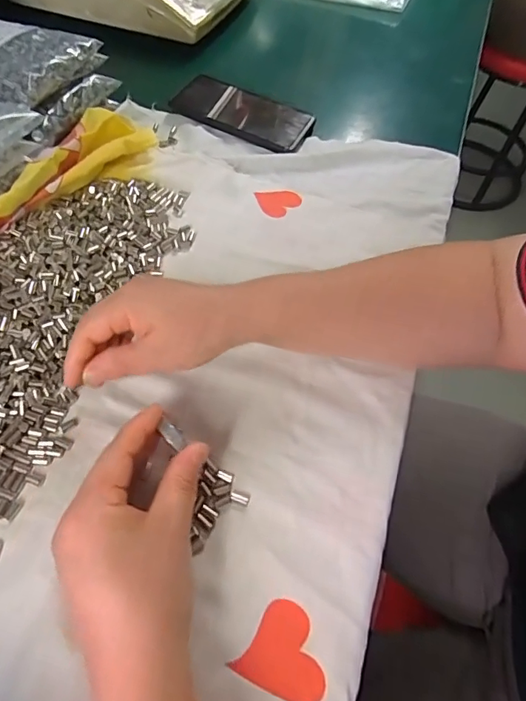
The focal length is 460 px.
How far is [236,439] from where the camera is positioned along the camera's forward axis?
0.336 metres

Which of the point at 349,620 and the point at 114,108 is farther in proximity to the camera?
the point at 114,108

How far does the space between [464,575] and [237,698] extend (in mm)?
292

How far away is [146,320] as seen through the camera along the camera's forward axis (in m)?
0.281

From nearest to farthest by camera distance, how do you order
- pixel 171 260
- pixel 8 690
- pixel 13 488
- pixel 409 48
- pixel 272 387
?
pixel 8 690 → pixel 13 488 → pixel 272 387 → pixel 171 260 → pixel 409 48

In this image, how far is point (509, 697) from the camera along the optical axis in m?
0.415

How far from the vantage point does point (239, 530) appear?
0.306 metres

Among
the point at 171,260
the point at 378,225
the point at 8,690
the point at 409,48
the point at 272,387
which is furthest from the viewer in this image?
the point at 409,48

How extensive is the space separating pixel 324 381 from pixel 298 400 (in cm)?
2.6

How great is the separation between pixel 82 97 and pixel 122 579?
45.7 centimetres

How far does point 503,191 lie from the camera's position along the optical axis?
1.601m

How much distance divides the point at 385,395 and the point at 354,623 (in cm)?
14.2

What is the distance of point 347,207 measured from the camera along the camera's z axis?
1.513ft

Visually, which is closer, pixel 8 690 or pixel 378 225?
pixel 8 690

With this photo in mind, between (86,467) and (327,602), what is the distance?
164 millimetres

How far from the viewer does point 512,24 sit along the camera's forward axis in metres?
1.105

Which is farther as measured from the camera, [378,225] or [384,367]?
[378,225]

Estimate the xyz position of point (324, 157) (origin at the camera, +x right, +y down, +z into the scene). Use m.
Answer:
(0.066, -0.210, 0.486)

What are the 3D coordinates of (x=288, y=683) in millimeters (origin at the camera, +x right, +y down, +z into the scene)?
(10, 168, 276)

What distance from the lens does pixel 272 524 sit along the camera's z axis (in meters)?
0.311

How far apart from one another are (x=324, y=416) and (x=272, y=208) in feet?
0.708

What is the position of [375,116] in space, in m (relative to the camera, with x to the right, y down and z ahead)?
(0.134, -0.281, 0.537)

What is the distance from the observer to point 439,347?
0.345 meters
